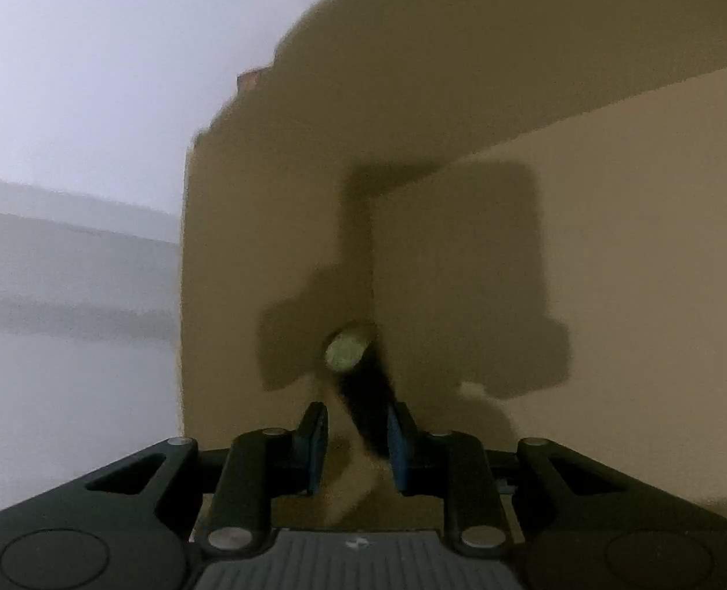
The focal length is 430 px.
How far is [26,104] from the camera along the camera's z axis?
424 millimetres

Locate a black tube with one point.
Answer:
[361, 384]

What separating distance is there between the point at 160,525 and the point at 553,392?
152mm

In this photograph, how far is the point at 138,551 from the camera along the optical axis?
0.152ft

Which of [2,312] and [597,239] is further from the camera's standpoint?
[2,312]

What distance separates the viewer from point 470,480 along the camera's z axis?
73 mm

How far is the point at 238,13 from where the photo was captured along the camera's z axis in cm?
68.4

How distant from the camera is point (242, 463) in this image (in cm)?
7.6

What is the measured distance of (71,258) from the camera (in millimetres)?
608

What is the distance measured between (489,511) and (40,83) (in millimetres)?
708

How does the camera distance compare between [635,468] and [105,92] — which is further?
[105,92]

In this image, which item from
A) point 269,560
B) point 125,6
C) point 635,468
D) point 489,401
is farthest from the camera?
point 125,6

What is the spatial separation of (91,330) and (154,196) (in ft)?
0.859

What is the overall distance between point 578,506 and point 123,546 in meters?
0.071

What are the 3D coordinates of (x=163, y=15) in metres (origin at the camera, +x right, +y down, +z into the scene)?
(-0.347, -0.492, 0.573)

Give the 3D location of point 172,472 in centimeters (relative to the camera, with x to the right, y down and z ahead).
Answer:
(-3.5, 3.3, 6.9)

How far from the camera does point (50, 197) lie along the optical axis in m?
0.472

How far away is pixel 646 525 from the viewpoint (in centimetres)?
4.9
